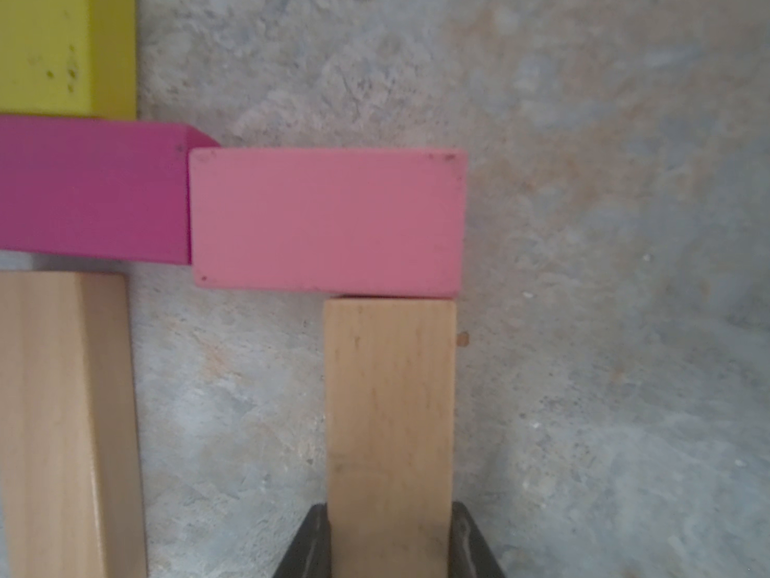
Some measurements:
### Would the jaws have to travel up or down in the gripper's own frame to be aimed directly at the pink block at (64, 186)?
up

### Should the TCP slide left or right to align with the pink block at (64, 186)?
left

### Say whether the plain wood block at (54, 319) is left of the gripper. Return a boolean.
true

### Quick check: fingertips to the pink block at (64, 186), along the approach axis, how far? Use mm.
25

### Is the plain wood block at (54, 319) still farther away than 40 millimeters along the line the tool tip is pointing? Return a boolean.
false

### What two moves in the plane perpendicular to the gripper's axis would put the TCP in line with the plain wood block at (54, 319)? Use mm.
85 to the left, 47 up

